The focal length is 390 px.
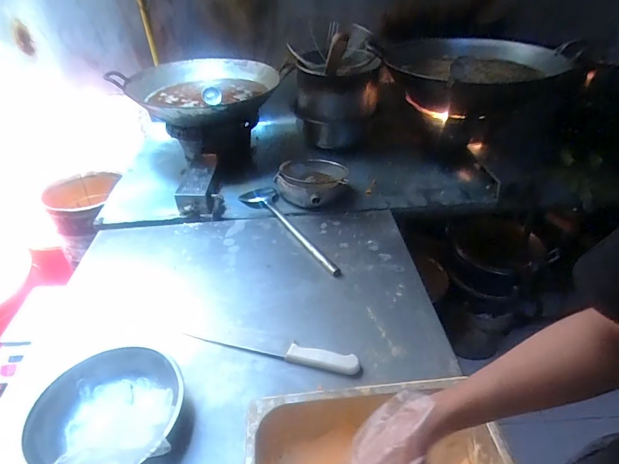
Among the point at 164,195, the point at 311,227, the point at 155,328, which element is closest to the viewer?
the point at 155,328

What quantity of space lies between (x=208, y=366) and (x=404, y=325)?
38.8 cm

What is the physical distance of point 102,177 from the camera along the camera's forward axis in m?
1.618

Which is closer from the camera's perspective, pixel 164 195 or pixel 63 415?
pixel 63 415

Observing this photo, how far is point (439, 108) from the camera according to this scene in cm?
129.9

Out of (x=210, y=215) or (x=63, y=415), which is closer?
(x=63, y=415)

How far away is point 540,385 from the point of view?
1.243ft

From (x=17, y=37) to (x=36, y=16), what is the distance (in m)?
0.166

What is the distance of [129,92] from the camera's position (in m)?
1.297

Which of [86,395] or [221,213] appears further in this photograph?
[221,213]

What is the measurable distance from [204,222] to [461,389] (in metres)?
0.870

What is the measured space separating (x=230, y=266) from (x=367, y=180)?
56.0 cm

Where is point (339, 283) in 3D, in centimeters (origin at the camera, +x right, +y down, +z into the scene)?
(6.8, 11.7, 88.1)

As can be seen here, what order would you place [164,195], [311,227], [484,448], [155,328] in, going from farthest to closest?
[164,195]
[311,227]
[155,328]
[484,448]

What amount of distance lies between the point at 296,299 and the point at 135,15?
1.764 metres

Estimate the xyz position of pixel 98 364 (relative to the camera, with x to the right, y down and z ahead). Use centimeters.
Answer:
(-36.3, 22.7, 66.4)

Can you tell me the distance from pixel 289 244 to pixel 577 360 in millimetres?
712

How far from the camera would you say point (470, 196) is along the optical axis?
1164 millimetres

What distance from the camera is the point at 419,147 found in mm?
1344

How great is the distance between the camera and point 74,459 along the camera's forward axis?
1.511 ft

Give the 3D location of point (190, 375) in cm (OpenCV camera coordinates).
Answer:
(-21.4, 25.7, 69.4)

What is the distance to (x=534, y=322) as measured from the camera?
162.2 cm

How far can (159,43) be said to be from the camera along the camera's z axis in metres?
2.122
